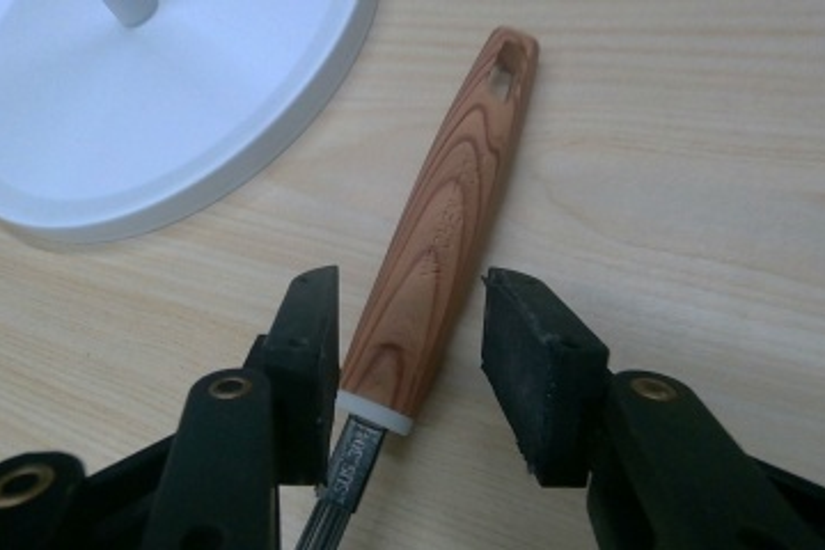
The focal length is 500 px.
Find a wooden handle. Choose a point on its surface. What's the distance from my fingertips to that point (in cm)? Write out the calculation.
Where the fingertips would meet: pixel (409, 303), depth: about 11.2 cm
Wooden handle: pixel (445, 218), depth: about 12.8 cm
Ahead = object depth - fingertip depth = 12.8 - 11.2 = 1.6 cm
Right of the fingertips: about 1.1 cm
Down from the fingertips: about -2.1 cm
Distance = sqrt(ahead^2 + right^2 + down^2) = sqrt(1.6^2 + 1.1^2 + (-2.1)^2) = 2.9 cm
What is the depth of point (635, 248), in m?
0.129
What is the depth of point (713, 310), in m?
0.119
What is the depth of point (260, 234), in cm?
16.6
